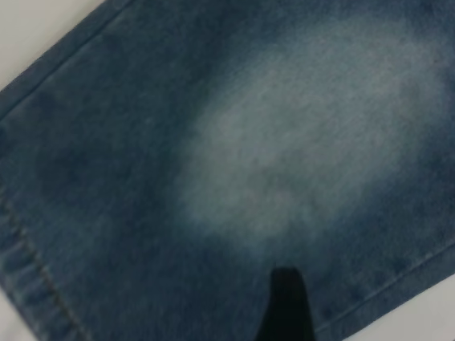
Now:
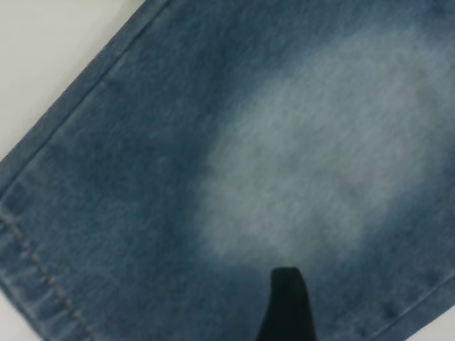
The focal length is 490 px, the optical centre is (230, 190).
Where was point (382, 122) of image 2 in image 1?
[366, 107]
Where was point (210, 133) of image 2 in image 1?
[199, 98]
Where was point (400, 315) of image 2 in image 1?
[365, 299]
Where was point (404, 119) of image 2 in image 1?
[386, 108]
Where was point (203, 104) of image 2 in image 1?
[195, 69]
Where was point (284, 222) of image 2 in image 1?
[263, 195]
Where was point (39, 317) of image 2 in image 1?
[6, 269]
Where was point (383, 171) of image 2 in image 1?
[363, 155]
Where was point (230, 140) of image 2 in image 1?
[218, 108]
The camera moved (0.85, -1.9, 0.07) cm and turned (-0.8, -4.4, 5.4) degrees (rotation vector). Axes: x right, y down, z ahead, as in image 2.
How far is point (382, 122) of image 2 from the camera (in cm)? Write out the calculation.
Same point in image 1: (366, 107)
Lens distortion: small
Without the rotation = (366, 107) rotated by (0.8, 4.4, -5.4) degrees = (399, 83)
Parallax in y = 83 - 122 = -39 px
Pixels from centre = 83 - 190 = -107 px
Depth = (focal length * move down - pixels from centre * move ahead) / parallax = (490 * (-1.9) - (-107) * 0.07) / (-39) = (-931 - (-7.49)) / (-39) = -923.51 / (-39) = 23.7 cm
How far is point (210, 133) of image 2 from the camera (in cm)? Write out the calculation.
Same point in image 1: (199, 98)
Lens distortion: small
Without the rotation = (199, 98) rotated by (0.8, 4.4, -5.4) degrees = (228, 93)
Parallax in y = 93 - 133 = -40 px
Pixels from centre = 93 - 190 = -97 px
Depth = (focal length * move down - pixels from centre * move ahead) / parallax = (490 * (-1.9) - (-97) * 0.07) / (-40) = (-931 - (-6.79)) / (-40) = -924.21 / (-40) = 23.1 cm
